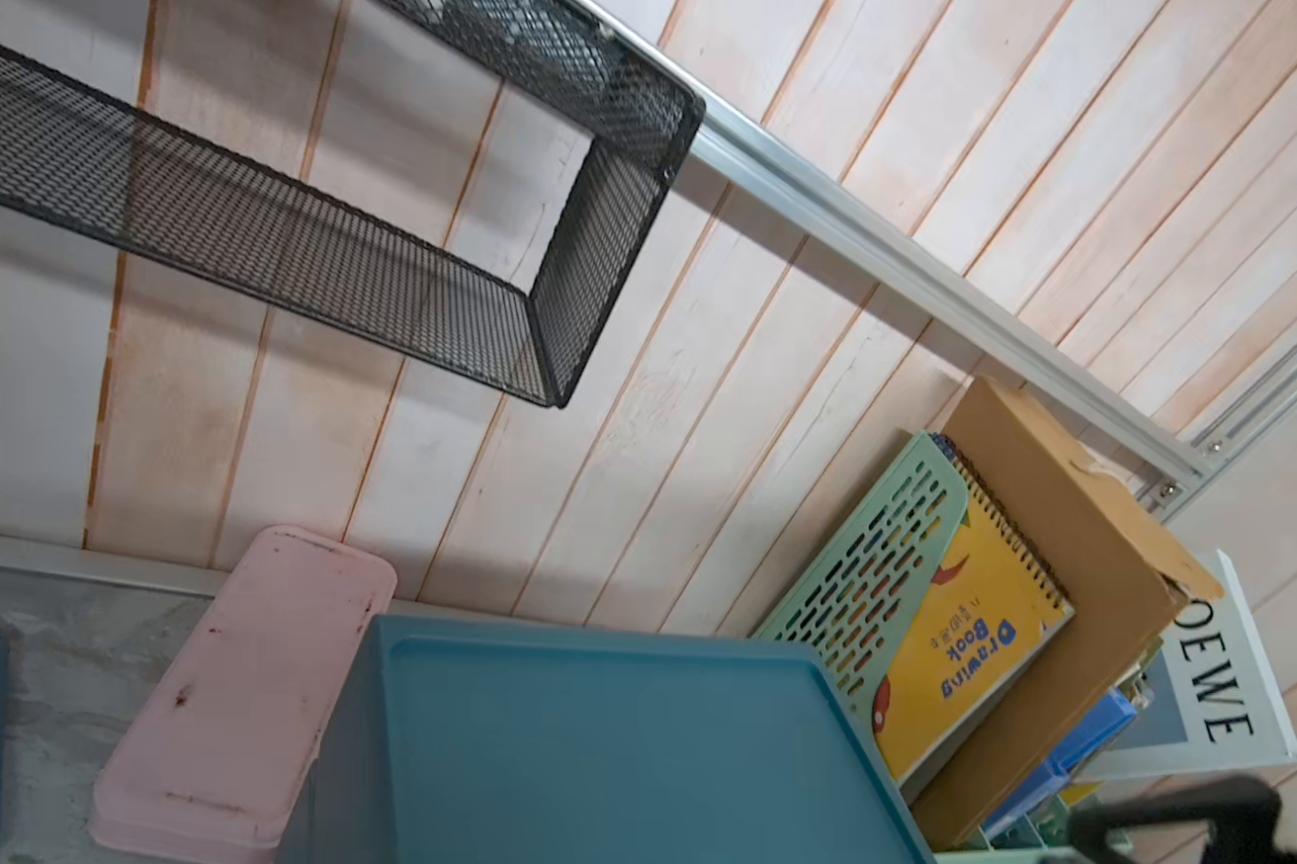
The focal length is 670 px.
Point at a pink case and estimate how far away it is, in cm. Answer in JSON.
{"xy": [201, 781], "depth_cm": 32.0}
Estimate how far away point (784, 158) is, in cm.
37.1
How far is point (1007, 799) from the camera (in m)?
0.518
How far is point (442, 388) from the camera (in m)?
0.440
